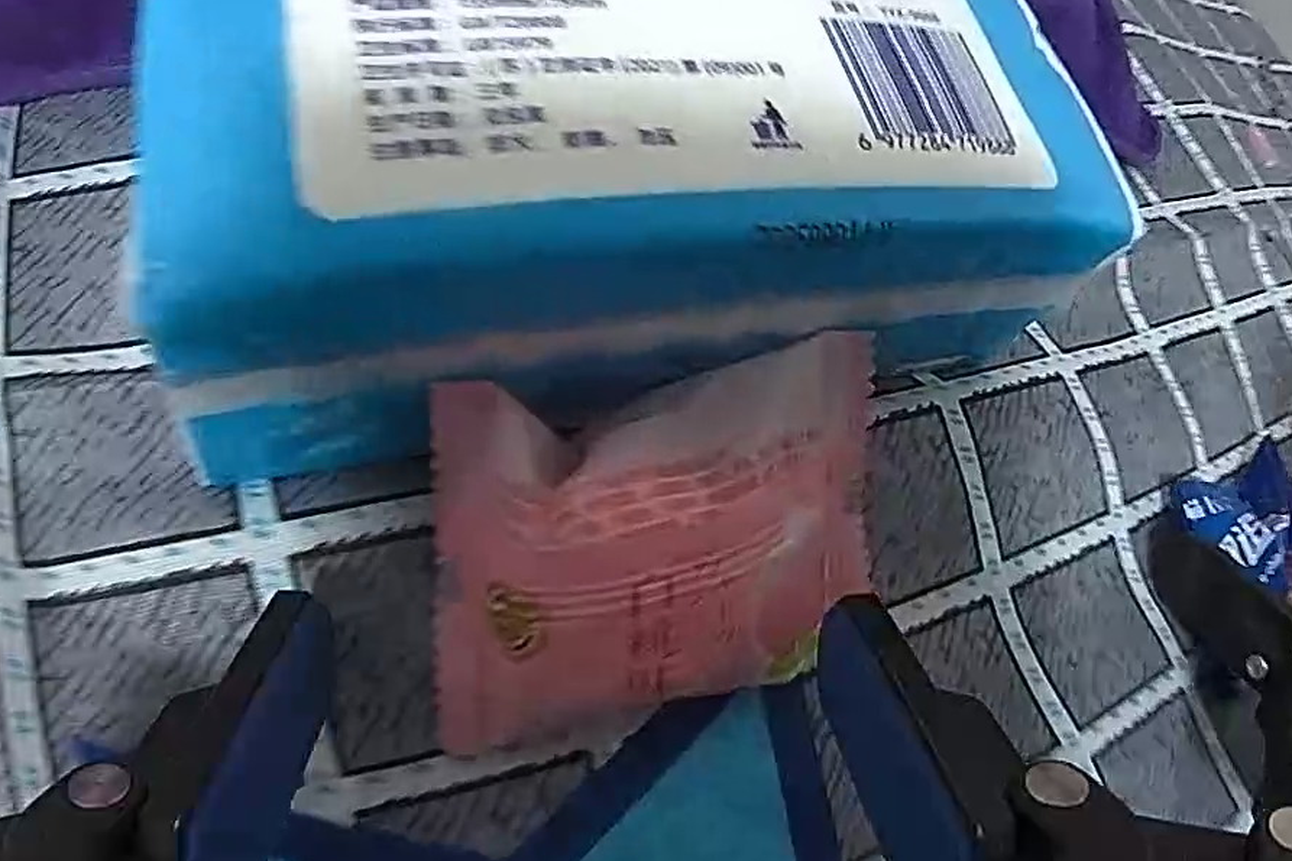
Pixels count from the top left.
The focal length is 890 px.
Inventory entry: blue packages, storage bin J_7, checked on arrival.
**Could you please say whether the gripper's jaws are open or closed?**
They are open.

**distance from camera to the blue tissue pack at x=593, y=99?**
~4.1 in

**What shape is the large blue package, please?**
Roughly a rectangular block.

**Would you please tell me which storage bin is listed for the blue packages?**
Storage bin J_7.

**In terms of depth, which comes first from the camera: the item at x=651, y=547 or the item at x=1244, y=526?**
the item at x=651, y=547

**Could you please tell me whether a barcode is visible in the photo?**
Yes, there is one.

